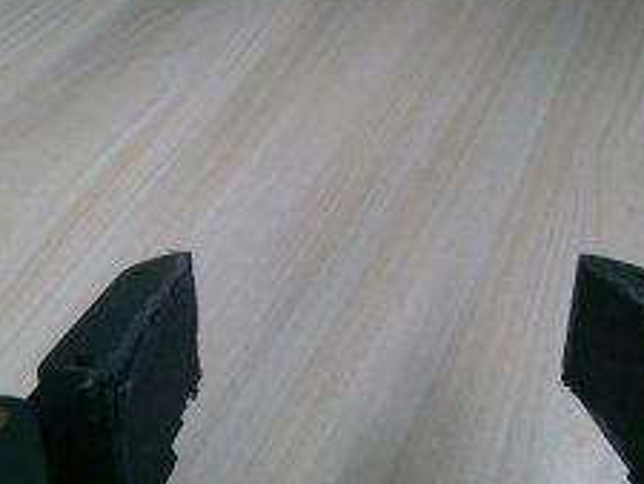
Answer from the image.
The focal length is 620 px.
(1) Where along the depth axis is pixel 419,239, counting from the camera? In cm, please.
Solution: 18.5
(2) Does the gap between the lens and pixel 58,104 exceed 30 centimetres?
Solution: No.
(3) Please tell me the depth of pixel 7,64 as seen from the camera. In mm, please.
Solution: 229
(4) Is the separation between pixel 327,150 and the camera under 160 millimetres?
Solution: No.
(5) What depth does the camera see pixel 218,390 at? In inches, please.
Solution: 6.2
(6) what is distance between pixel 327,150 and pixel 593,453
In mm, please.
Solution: 119
